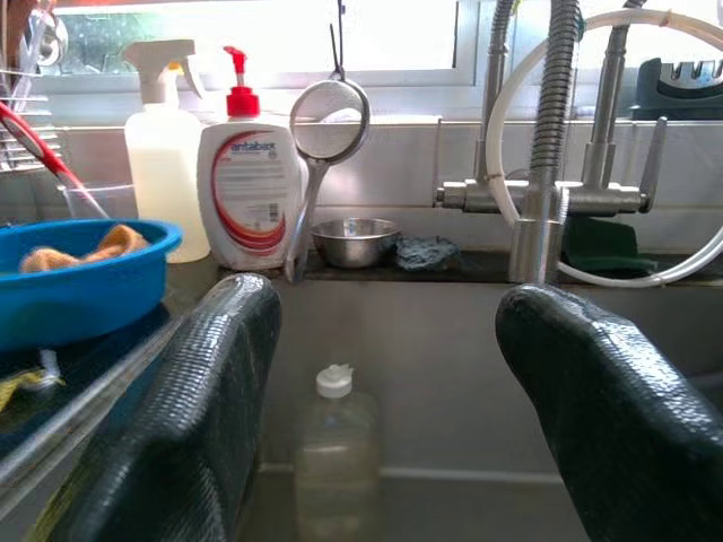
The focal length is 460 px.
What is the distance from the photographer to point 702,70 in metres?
0.432

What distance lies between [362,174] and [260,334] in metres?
0.368

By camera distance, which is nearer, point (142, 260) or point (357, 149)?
point (142, 260)

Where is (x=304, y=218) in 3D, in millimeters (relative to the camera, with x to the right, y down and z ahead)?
(-54, -46, 415)

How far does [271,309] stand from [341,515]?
14.99 inches

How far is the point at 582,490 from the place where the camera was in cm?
7.2

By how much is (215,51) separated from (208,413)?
41.4cm

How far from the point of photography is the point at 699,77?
43.3 cm

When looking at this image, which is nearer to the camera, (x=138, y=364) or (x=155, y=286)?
(x=138, y=364)

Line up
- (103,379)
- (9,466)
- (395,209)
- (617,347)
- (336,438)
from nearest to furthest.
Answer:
(617,347) < (9,466) < (103,379) < (336,438) < (395,209)

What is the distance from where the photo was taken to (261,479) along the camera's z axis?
0.466 metres

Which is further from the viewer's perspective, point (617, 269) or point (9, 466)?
point (617, 269)

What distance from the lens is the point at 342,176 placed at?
0.440 meters

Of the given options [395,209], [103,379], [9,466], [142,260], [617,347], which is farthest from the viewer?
[395,209]

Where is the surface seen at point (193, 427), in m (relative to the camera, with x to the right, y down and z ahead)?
(-0.021, 0.019, 0.056)

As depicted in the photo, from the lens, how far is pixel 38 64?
1.406ft

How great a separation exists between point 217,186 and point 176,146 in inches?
2.27

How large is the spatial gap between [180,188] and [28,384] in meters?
0.230

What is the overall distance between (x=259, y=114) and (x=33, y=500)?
0.319m

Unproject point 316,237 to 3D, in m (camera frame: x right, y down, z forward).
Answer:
(-0.043, -0.029, 0.421)

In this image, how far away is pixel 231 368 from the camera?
6.7 cm

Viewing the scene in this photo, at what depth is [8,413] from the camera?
0.214 m

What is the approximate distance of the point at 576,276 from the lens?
0.375 m
